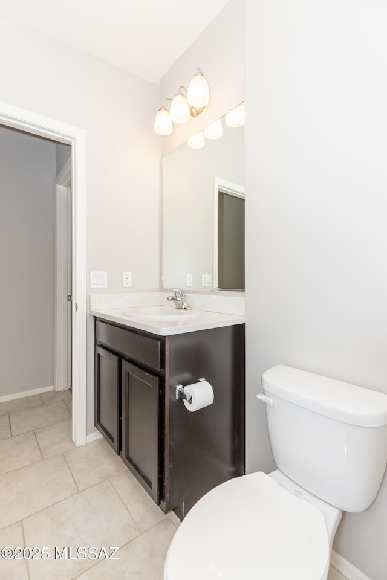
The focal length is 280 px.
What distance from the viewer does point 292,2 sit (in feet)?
3.76

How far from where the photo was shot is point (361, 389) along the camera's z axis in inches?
36.1

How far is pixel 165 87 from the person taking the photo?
1.99 meters

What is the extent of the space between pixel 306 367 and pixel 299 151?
878 mm

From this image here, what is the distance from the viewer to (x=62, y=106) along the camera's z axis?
65.7 inches

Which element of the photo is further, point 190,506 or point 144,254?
point 144,254

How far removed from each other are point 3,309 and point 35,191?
3.51 ft

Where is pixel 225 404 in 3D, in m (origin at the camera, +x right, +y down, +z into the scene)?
(0.15, 0.54, 1.32)

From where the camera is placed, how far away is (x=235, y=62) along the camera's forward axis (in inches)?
57.6

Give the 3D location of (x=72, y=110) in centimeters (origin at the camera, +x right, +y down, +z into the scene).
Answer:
(-74, -110, 170)

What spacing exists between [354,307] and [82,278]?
147 centimetres

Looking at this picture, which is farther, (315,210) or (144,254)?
(144,254)

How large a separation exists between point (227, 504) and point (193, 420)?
368 mm

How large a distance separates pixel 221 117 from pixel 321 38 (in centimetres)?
61

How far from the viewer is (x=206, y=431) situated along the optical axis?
1228 millimetres

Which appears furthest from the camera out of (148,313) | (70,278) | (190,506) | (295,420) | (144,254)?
(70,278)

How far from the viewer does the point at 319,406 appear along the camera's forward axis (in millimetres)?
862

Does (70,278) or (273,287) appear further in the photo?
(70,278)

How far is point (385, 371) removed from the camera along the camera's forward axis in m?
0.90

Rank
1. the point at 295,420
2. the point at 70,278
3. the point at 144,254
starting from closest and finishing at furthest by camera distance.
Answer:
the point at 295,420
the point at 144,254
the point at 70,278

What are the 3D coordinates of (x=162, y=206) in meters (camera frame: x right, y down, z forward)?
(-0.23, -0.62, 2.07)

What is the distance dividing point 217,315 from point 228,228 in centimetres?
49

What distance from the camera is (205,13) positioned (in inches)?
60.6
